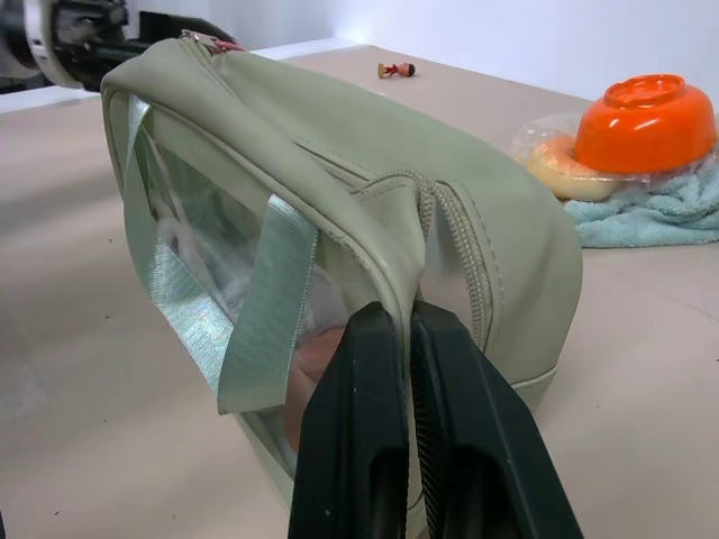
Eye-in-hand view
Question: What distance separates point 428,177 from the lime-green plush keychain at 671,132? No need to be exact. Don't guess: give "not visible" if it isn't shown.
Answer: not visible

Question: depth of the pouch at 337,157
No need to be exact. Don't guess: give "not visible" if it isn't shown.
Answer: approximately 14 centimeters

